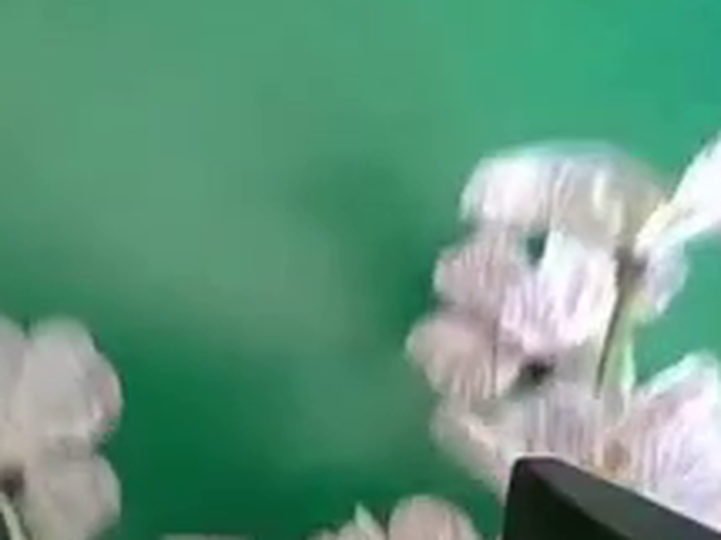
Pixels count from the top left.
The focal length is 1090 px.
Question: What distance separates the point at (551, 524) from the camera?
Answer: roughly 105 millimetres

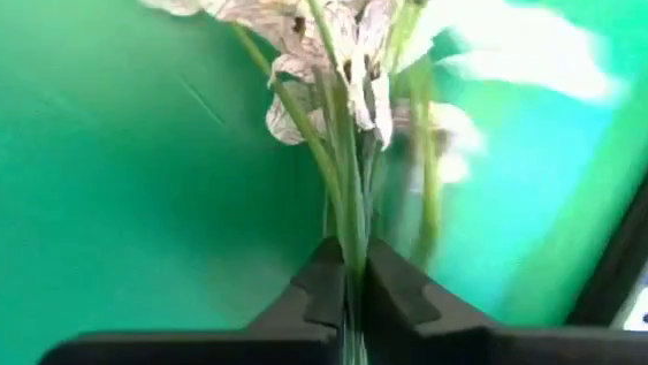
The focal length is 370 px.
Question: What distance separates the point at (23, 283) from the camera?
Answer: roughly 97 millimetres

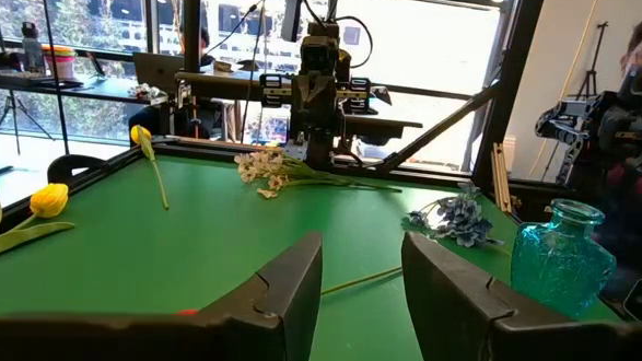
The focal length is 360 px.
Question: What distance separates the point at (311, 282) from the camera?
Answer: roughly 81 millimetres

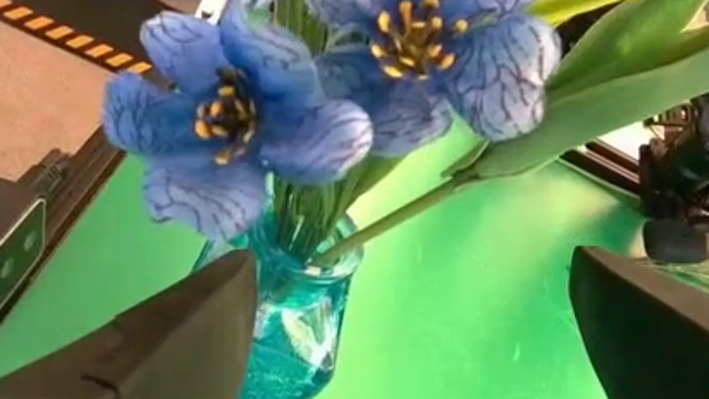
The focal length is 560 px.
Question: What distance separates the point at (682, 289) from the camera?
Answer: roughly 84 millimetres

